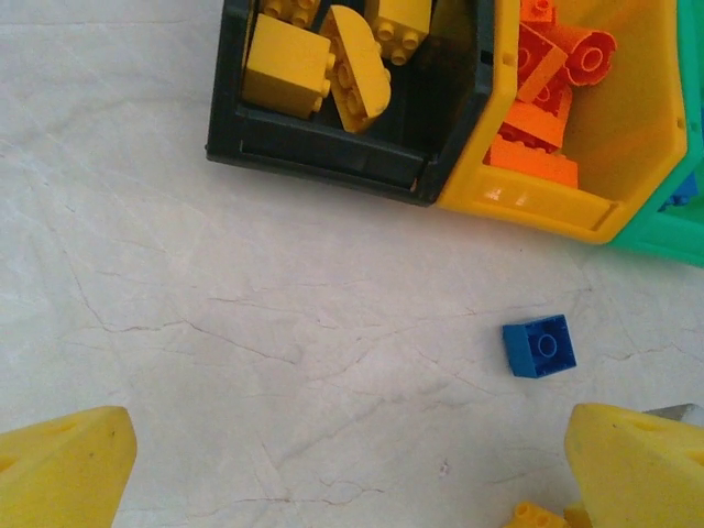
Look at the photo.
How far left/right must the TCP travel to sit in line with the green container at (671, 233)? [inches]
8.1 in to the right
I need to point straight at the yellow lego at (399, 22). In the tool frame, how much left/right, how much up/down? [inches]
1.2 in to the right, 3.5 in up
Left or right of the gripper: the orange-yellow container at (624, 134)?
Right
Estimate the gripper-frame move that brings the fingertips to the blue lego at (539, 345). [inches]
4.4 in to the right, 3.1 in down, 5.3 in forward
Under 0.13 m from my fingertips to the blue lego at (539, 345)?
No
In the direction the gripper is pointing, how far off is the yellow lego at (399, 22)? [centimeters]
20.9 cm
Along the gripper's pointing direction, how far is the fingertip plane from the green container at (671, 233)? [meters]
0.183 m
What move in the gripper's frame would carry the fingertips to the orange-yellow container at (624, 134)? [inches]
6.6 in to the right, 1.2 in up, 7.7 in forward
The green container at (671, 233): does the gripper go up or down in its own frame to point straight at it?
Down
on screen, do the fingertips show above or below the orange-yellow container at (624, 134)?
Below
